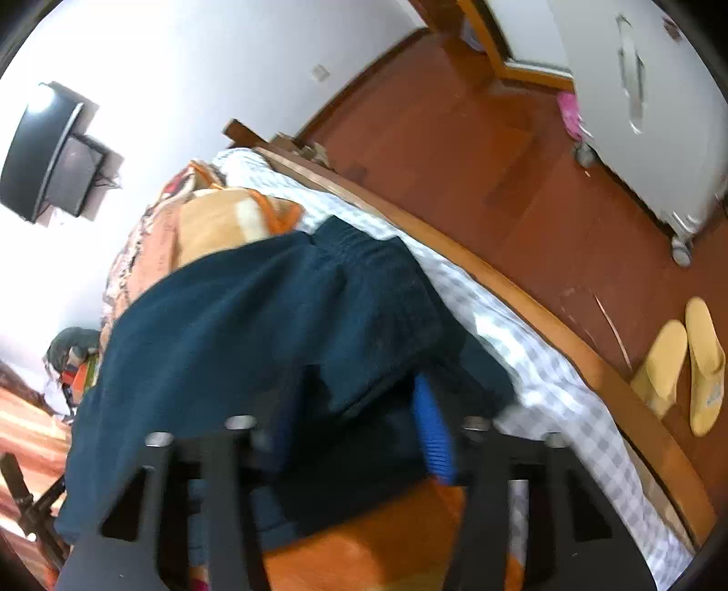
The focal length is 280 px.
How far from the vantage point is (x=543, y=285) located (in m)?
0.520

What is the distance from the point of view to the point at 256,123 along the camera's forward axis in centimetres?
128.8

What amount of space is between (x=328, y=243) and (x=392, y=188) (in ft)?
2.760

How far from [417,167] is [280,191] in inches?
27.02

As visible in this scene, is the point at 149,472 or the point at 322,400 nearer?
the point at 149,472

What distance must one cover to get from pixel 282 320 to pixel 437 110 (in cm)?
115.1

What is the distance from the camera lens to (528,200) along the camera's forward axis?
1.944 feet

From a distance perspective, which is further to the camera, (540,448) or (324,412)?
(324,412)

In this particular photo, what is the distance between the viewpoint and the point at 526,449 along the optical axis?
0.204 ft

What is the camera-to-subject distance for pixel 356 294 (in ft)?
0.427

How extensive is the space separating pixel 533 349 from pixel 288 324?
0.419 ft

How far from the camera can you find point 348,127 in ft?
4.070

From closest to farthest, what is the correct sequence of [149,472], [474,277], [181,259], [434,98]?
[149,472] < [474,277] < [181,259] < [434,98]

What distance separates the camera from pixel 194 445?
6.4 centimetres

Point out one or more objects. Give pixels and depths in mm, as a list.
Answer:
- checked sheet (523, 328): 141 mm
- pants (250, 318): 131 mm

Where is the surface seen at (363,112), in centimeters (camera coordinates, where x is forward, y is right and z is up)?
(122.3, 4.0, 98.9)

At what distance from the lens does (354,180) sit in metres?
1.052

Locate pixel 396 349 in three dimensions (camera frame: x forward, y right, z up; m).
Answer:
(0.111, 0.017, -0.019)
